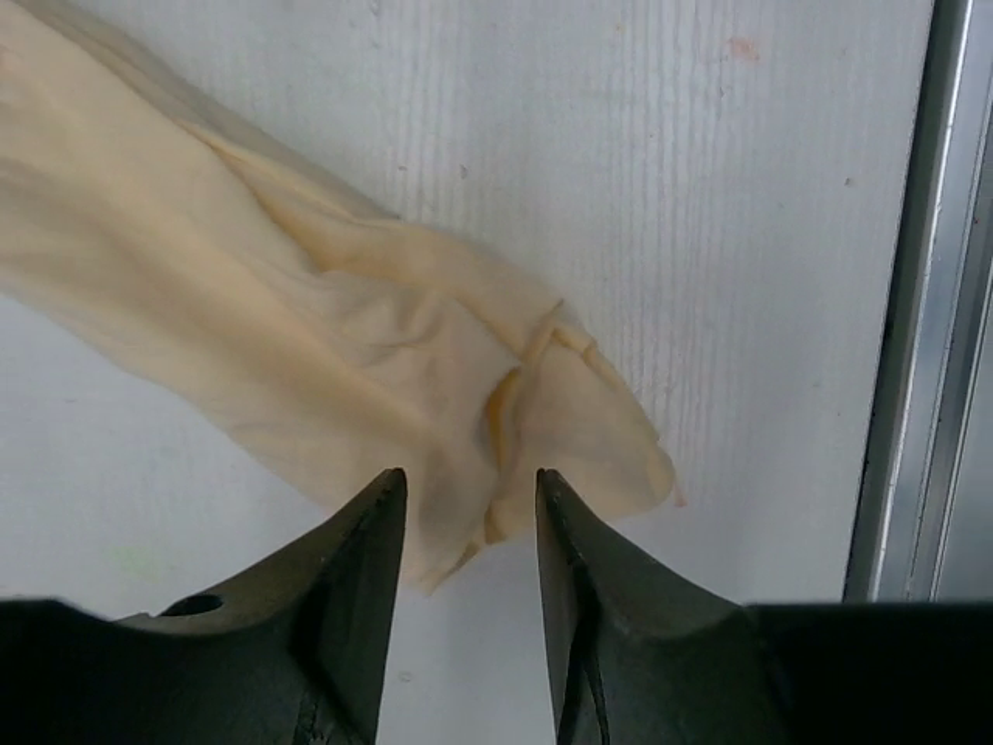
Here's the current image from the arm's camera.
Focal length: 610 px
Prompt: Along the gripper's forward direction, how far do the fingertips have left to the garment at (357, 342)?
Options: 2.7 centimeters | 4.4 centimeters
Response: 4.4 centimeters

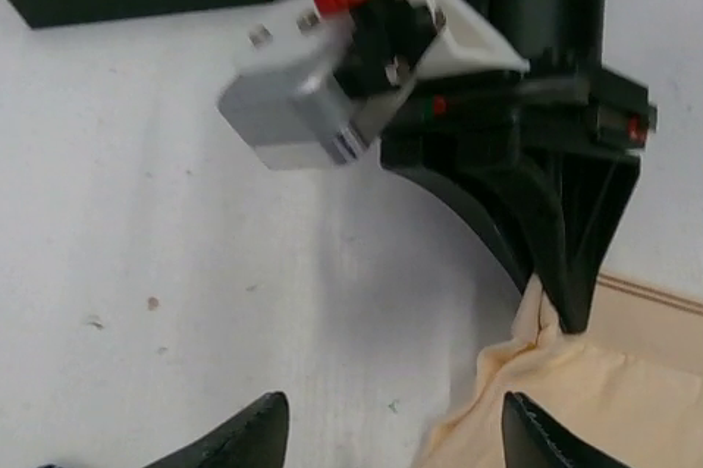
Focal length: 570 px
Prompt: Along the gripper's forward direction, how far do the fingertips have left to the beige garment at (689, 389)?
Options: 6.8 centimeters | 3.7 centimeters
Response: 6.8 centimeters

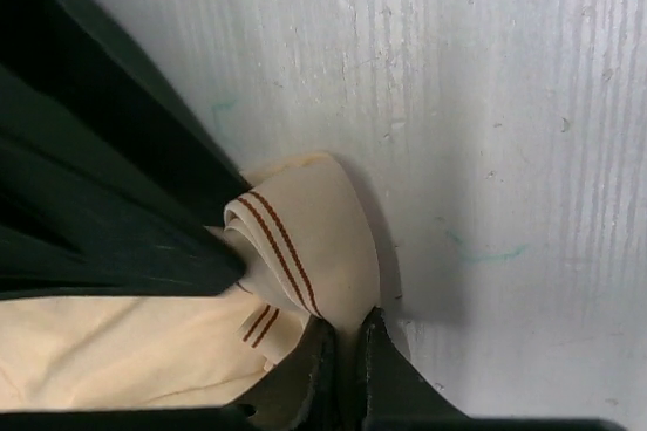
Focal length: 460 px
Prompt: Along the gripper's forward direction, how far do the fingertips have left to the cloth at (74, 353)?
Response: 0.8 centimeters

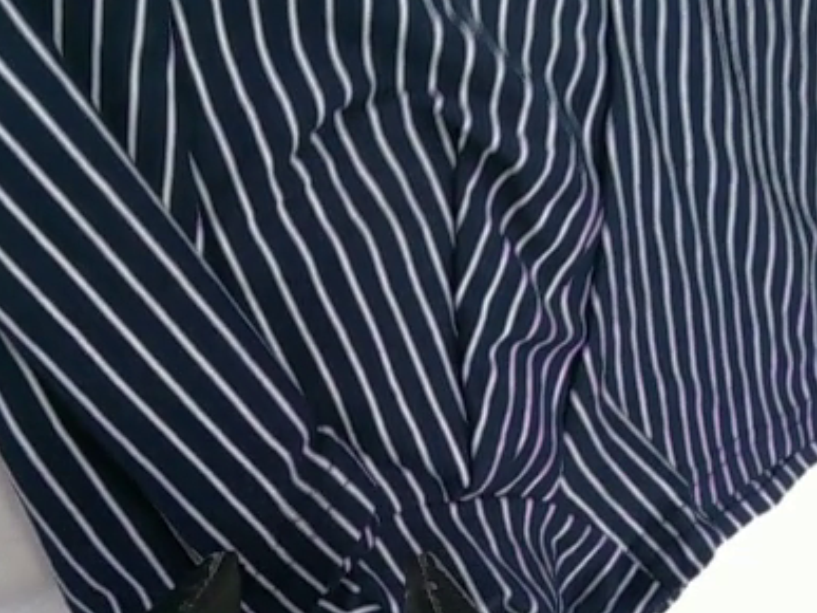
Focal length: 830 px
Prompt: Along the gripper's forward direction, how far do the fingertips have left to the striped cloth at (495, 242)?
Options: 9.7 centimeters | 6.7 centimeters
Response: 6.7 centimeters

